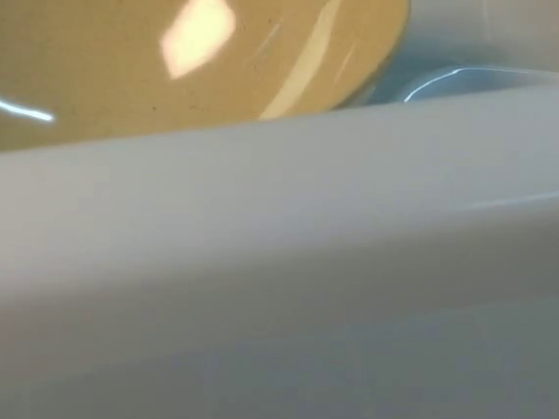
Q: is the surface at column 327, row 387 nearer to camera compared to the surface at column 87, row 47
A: Yes.
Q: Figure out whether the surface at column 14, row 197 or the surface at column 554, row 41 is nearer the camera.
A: The surface at column 14, row 197.
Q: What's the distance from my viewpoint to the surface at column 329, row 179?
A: 13.3 cm.
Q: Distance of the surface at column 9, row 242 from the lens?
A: 13.2 cm.
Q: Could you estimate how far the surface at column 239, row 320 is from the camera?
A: 13.4 cm.
